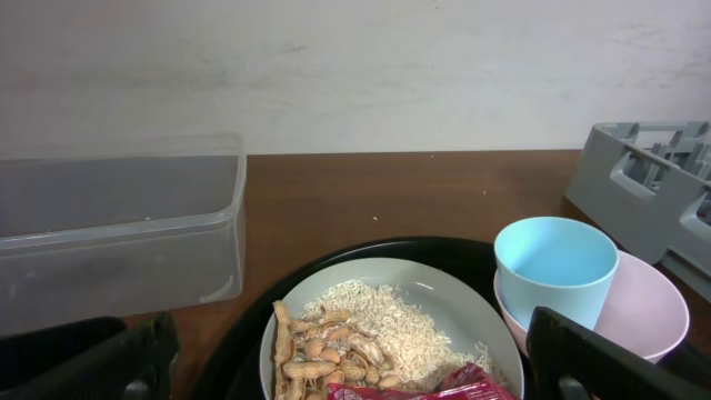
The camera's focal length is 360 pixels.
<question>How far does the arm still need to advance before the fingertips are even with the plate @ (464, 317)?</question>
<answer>6.1 inches</answer>
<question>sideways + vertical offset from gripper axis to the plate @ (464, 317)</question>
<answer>right 3.5 inches, down 5.7 inches</answer>
